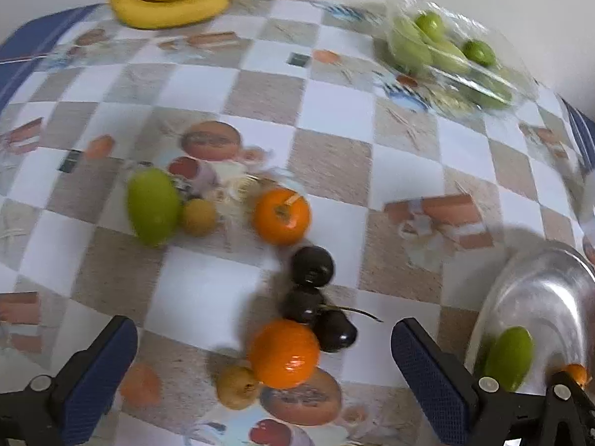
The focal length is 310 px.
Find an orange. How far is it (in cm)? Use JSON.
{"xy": [282, 216], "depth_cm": 18.3}
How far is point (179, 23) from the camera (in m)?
0.308
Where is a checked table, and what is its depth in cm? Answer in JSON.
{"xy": [207, 296], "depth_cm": 19.5}
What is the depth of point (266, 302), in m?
0.193
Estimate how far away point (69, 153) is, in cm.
24.3
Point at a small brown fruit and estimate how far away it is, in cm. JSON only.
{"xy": [199, 218], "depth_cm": 19.6}
